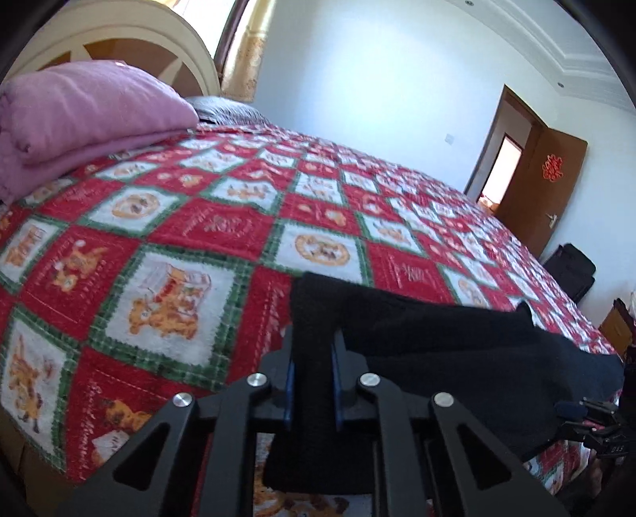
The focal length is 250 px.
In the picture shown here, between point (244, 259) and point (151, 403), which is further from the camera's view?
point (244, 259)

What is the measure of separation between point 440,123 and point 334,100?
42.95 inches

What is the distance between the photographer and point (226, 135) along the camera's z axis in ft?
1.86

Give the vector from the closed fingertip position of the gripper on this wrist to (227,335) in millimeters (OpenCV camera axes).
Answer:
(-47, 2, 1)

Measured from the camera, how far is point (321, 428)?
0.274 feet

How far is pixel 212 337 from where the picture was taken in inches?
5.01

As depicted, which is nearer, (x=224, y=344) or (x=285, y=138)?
(x=224, y=344)

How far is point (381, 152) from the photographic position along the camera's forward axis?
83.55 inches

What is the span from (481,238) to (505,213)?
2817mm

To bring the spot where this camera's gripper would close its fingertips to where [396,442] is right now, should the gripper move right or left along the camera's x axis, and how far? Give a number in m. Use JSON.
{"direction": "right", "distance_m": 0.022}

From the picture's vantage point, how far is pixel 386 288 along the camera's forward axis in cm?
20.3

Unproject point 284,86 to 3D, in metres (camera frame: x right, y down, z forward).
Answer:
(-0.241, -1.727, 1.783)

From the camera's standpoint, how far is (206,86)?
3.394 feet

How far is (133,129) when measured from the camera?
311 millimetres

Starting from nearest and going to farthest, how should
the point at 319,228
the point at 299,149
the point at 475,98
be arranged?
1. the point at 319,228
2. the point at 299,149
3. the point at 475,98

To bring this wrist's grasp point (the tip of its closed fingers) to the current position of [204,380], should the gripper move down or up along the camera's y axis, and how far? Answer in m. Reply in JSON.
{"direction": "down", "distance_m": 0.022}

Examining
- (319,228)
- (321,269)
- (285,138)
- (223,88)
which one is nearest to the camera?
(321,269)

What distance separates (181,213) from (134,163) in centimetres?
19.8

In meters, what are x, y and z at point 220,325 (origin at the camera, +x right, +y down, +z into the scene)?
(-0.053, 0.031, 0.135)

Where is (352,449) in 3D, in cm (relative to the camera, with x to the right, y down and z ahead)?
(1.6, 7.0, 7.6)

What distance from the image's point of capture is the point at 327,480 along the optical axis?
66 millimetres

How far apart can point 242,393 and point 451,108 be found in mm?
2784

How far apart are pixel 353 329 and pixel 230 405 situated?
0.08m

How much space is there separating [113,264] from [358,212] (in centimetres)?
30.5

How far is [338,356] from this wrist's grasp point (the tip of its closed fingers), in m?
0.04

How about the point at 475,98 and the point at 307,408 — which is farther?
the point at 475,98

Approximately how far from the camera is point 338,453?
0.244 ft
